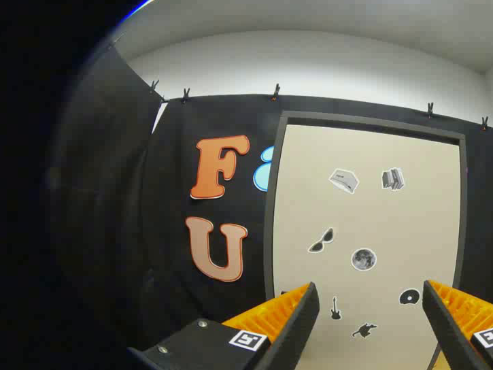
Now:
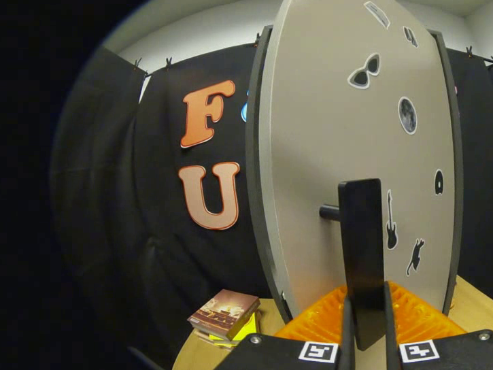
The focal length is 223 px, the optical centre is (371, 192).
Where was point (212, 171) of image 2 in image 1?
[220, 228]
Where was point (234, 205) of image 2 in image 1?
[239, 264]
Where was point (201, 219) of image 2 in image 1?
[205, 267]
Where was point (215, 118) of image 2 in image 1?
[226, 176]
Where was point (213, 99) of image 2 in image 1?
[226, 154]
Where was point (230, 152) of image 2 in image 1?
[239, 213]
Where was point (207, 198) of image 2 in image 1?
[213, 252]
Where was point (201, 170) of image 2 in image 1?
[209, 225]
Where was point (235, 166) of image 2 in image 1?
[243, 230]
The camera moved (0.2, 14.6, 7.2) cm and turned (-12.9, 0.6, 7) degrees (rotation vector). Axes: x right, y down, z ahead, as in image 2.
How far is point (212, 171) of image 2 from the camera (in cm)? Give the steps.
Same point in image 1: (220, 228)
Lens distortion: too large to triangulate
Depth by eye ≈ 62.6 cm
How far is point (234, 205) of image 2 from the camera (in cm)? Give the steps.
Same point in image 1: (239, 264)
Lens distortion: too large to triangulate
Depth by eye ≈ 64.5 cm
